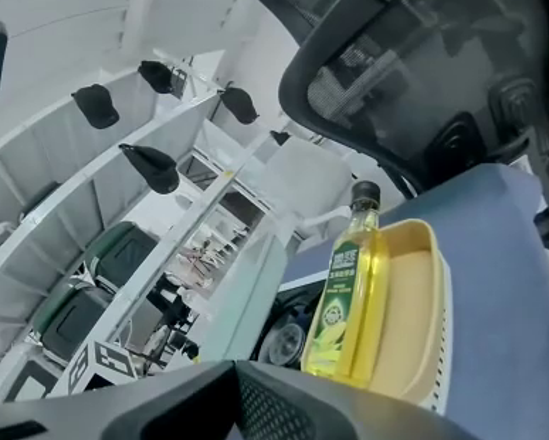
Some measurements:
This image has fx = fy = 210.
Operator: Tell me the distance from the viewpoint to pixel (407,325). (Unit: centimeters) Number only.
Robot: 16.2
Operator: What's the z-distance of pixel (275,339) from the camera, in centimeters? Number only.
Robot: 30.7
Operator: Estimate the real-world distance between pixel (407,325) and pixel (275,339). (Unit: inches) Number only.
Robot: 8.3
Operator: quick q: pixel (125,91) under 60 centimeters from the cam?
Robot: No.
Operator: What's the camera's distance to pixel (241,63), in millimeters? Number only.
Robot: 4008
